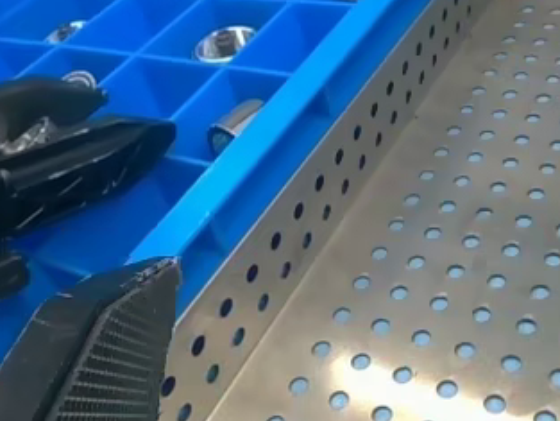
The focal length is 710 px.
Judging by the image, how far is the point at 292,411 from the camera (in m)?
0.23

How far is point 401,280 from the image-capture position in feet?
0.84

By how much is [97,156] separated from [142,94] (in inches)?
4.04

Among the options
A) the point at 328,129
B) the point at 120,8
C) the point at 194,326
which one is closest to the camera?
the point at 194,326

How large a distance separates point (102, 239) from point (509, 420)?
160 millimetres

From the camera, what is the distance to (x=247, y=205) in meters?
0.23

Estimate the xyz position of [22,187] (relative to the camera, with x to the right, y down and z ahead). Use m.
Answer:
(-0.080, -0.007, 0.226)

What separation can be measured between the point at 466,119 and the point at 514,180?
46 mm

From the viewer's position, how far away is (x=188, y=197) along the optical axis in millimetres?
223

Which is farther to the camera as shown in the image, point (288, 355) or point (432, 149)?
point (432, 149)

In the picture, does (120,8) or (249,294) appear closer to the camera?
(249,294)

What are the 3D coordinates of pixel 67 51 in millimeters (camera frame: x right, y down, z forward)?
(-108, -81, 364)

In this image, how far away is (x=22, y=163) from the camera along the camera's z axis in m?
0.23

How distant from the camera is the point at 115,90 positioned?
33.3cm

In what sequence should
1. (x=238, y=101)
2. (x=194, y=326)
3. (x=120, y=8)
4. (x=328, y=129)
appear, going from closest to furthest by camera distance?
1. (x=194, y=326)
2. (x=328, y=129)
3. (x=238, y=101)
4. (x=120, y=8)

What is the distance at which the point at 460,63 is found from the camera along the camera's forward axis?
343 millimetres

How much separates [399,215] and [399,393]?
80mm

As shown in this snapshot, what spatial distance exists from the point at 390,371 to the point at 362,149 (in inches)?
3.77

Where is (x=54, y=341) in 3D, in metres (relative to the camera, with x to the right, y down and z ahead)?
(-0.023, 0.013, 0.074)

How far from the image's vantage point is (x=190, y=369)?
0.22 m

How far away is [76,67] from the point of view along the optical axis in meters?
0.37

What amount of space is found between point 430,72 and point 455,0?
0.04 m

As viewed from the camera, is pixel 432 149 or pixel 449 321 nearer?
pixel 449 321
